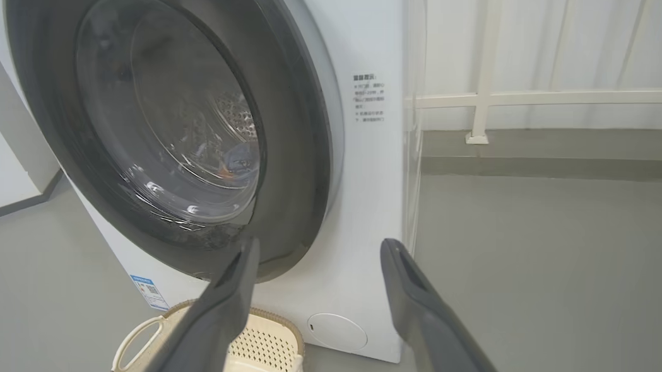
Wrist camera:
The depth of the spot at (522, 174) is 108.4 centimetres.
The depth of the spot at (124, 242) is 58.2 centimetres.
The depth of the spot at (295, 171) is 32.8 centimetres.
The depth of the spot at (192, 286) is 58.9 centimetres.
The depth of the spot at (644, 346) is 52.8 centimetres.
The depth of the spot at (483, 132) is 119.7 centimetres.
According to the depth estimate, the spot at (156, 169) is 51.3 centimetres from the camera.
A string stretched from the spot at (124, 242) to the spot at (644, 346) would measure 99.1 centimetres.
